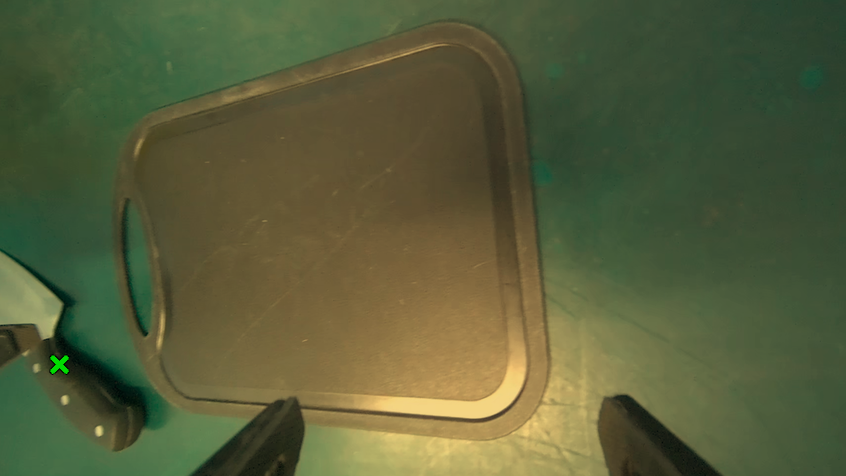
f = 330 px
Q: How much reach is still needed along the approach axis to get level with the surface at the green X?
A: 14.0 centimeters.
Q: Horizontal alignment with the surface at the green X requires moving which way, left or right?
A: Left.
